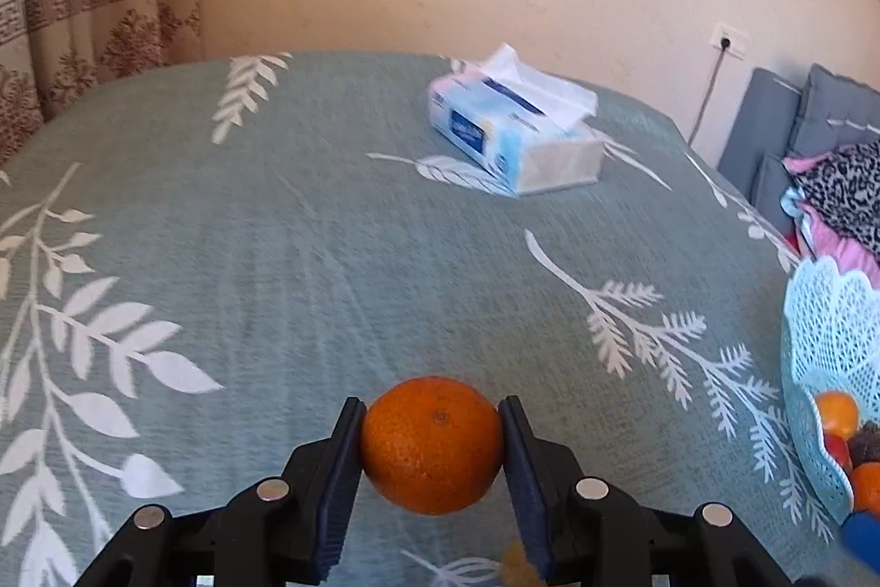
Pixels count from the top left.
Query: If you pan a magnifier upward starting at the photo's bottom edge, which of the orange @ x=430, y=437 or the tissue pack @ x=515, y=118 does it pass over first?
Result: the orange
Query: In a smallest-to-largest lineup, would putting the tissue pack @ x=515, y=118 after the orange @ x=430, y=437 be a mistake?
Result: no
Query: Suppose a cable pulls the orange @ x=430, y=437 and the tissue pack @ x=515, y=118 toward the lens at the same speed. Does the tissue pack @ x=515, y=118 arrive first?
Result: no
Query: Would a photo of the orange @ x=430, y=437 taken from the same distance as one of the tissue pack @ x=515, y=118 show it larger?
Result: no
